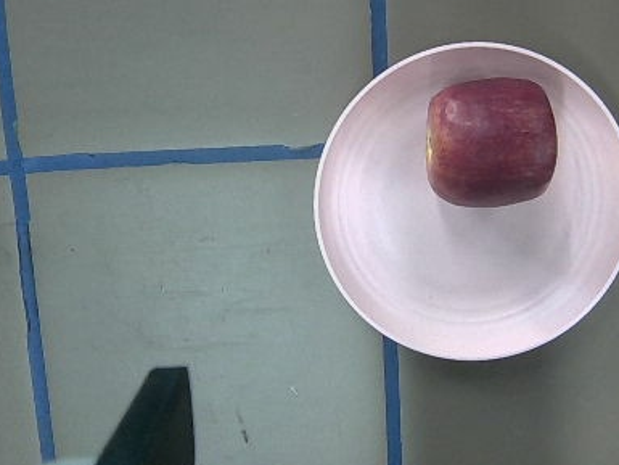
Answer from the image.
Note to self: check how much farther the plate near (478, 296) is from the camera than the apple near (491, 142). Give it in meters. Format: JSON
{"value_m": 0.095}
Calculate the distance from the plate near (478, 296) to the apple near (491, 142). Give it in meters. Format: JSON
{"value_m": 0.131}
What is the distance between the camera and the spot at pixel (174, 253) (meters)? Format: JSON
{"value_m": 0.502}
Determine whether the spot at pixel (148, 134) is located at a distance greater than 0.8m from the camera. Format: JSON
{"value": false}
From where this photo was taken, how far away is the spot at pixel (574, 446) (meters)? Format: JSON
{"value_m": 0.505}
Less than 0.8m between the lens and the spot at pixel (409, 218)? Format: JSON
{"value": true}
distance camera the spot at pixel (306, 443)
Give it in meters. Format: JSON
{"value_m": 0.520}
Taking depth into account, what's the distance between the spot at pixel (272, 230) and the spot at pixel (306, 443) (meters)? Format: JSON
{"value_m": 0.149}
